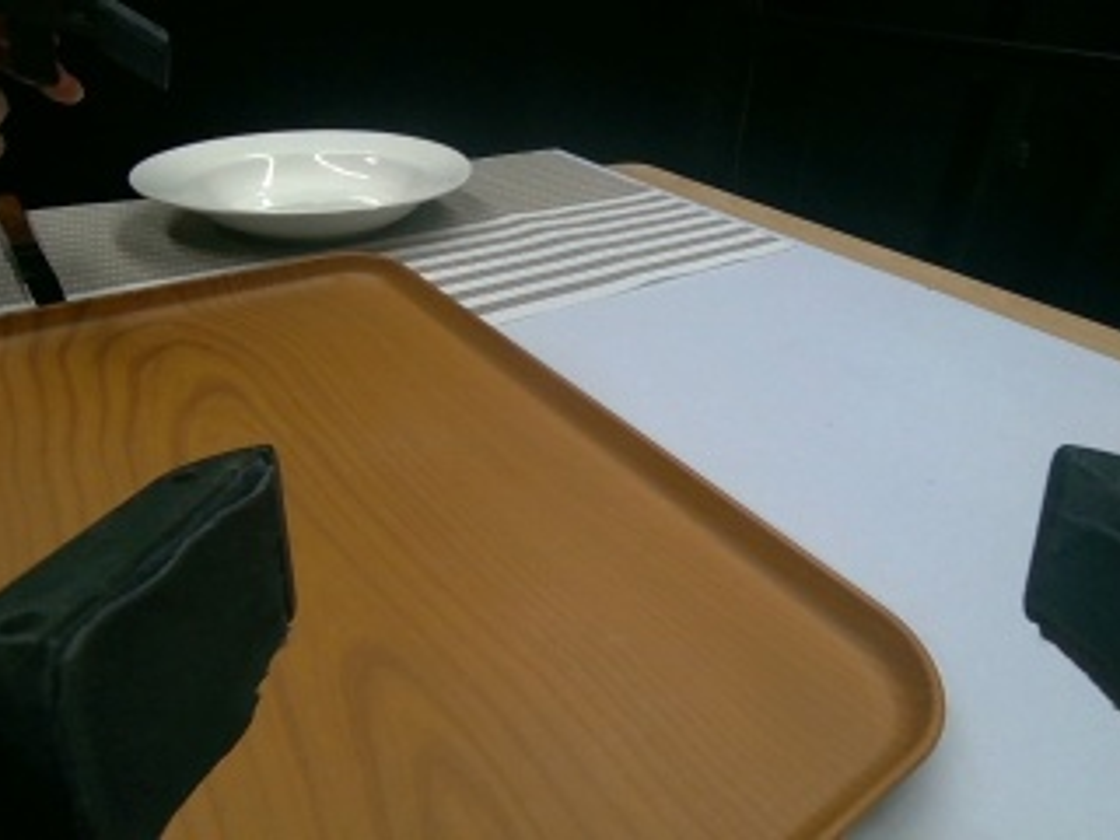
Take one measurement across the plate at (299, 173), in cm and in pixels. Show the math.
Actual size ≈ 20.3 cm
Edges: (131, 185), (463, 185)
Size in the image = 463 − 131 = 332 px
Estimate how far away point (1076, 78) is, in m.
1.131
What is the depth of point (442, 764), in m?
0.181
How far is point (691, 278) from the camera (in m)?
0.463
